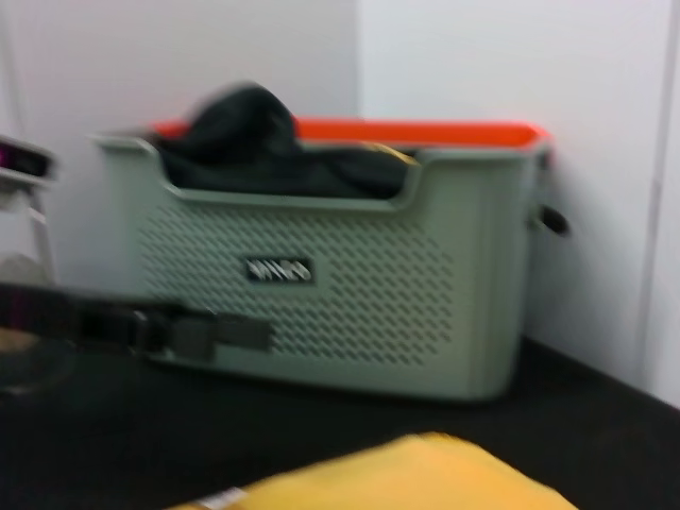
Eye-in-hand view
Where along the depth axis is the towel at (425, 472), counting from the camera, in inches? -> Roughly 16.1 in from the viewpoint.
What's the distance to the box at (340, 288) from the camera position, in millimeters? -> The camera is 492 mm from the box at (340, 288).
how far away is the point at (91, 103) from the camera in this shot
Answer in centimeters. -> Its depth is about 68.4 cm.
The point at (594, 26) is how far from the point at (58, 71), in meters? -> Straight line: 0.517 m.
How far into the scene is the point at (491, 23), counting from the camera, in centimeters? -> Close to 65.0 cm.
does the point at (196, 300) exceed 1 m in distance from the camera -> Nope
